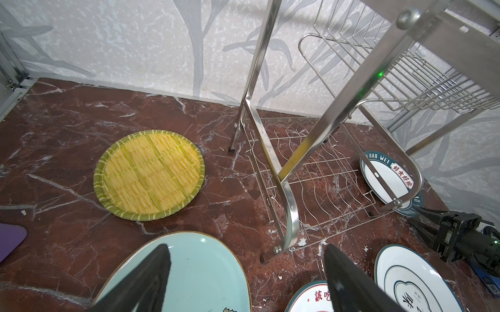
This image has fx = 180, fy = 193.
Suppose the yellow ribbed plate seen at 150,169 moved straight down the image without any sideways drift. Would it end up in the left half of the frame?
Yes.
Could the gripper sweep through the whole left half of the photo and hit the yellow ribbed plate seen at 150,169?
Yes.
